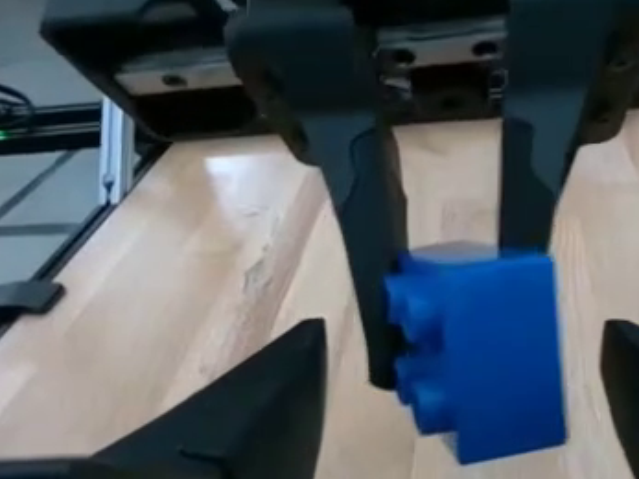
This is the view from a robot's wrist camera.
Give me the depth of point (260, 65).
A. 6.0 cm
B. 13.1 cm
C. 28.3 cm
B.
Give me the depth of point (186, 11).
A. 26.3 cm
B. 79.2 cm
C. 15.1 cm
D. 45.6 cm
C.
Give me the depth of point (461, 233).
A. 110.7 cm
B. 65.4 cm
C. 187.3 cm
D. 38.7 cm
D.
Give me the depth of point (107, 371).
A. 36.0 cm
B. 9.8 cm
C. 18.7 cm
A.
Give me the depth of point (131, 398).
A. 33.7 cm
B. 56.7 cm
A.
Give me the depth of point (258, 339).
A. 52.0 cm
B. 35.1 cm
C. 77.1 cm
B.
At what distance from the camera does point (267, 428) appear?
A. 2.3 cm
B. 7.4 cm
C. 4.1 cm
D. 13.5 cm
B.
